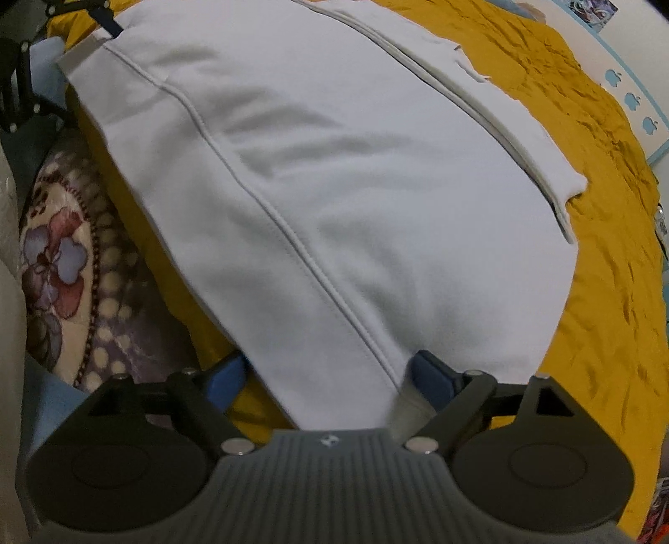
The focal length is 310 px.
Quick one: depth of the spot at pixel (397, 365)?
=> 13.3 centimeters.
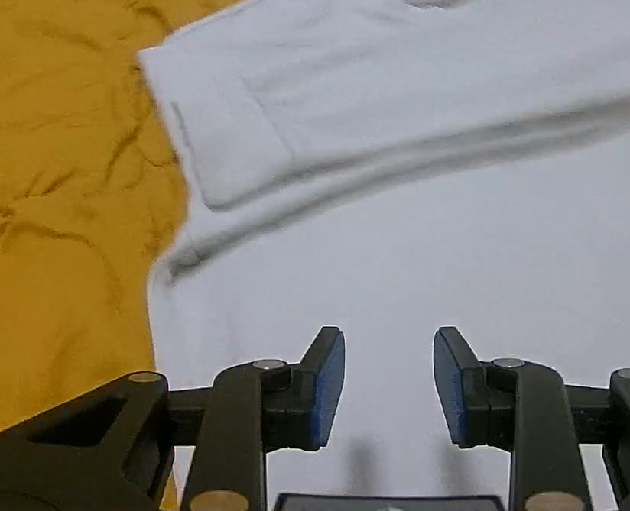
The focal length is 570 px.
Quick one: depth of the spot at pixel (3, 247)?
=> 31.2 centimeters.
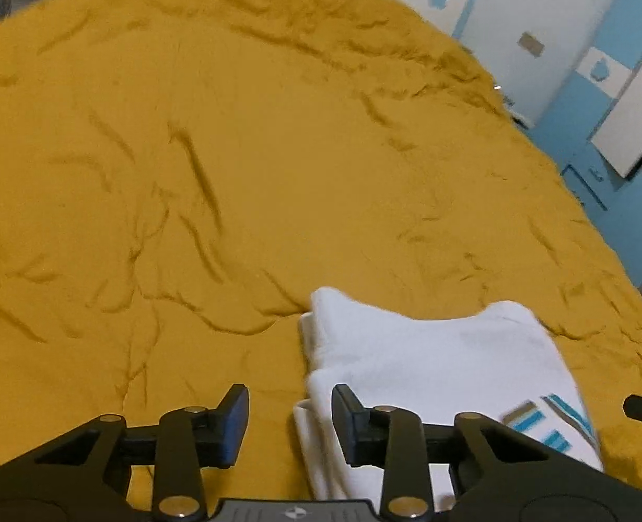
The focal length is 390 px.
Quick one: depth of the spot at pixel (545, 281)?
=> 47.4 centimeters.
